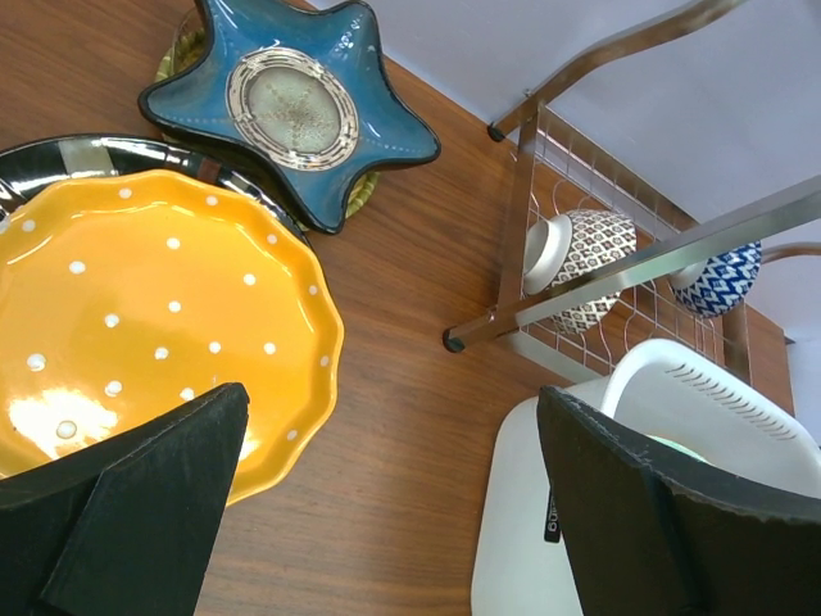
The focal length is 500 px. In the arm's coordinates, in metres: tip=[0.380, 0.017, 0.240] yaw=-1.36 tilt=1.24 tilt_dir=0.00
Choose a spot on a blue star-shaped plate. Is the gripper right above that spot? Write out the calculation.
Blue star-shaped plate: pixel (289, 89)
Spot straight below the gripper: (224, 447)
Offset right in the picture ~ 0.006 m
Offset up in the picture ~ 0.267 m
Picture right, in the arm's axes = (cos(yaw), sin(yaw)) = (cos(-1.36), sin(-1.36)) = (0.209, -0.978)
Picture up, in the arm's axes = (-sin(yaw), cos(yaw)) = (0.978, 0.209)
Move = offset right * picture right + offset up * picture up = 0.006 * (0.209, -0.978) + 0.267 * (0.978, 0.209) = (0.262, 0.050) m
Target = tip + move = (0.380, 0.017) + (0.262, 0.050) = (0.642, 0.067) m
Length of the move = sqrt(0.262**2 + 0.050**2) = 0.267 m
Lined up (within 0.02 m)? 0.267 >= 0.02, so no
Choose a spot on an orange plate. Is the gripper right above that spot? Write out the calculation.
Orange plate: pixel (155, 288)
Spot straight below the gripper: (224, 447)
Offset right in the picture ~ -0.059 m
Offset up in the picture ~ 0.081 m
Picture right, in the arm's axes = (cos(yaw), sin(yaw)) = (cos(-1.36), sin(-1.36)) = (0.209, -0.978)
Picture up, in the arm's axes = (-sin(yaw), cos(yaw)) = (0.978, 0.209)
Move = offset right * picture right + offset up * picture up = -0.059 * (0.209, -0.978) + 0.081 * (0.978, 0.209) = (0.067, 0.075) m
Target = tip + move = (0.380, 0.017) + (0.067, 0.075) = (0.447, 0.092) m
Length of the move = sqrt(0.067**2 + 0.075**2) = 0.101 m
Lined up (within 0.02 m)? 0.101 >= 0.02, so no
